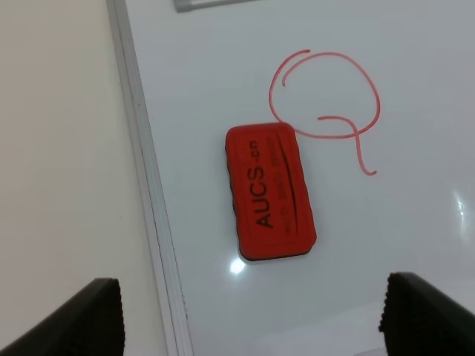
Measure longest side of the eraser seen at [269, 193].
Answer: 11 centimeters
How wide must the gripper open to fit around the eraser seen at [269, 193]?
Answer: 6 centimeters
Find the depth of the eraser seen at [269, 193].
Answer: 35 centimeters
